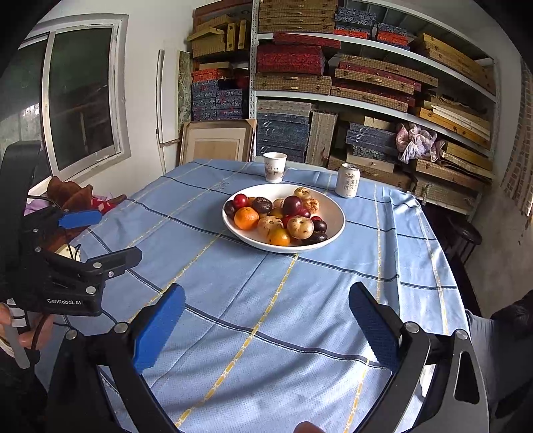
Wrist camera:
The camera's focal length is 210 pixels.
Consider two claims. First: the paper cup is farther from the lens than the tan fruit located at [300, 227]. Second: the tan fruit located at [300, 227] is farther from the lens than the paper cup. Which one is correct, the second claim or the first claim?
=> The first claim.
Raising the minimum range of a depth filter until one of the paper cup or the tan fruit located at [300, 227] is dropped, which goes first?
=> The tan fruit.
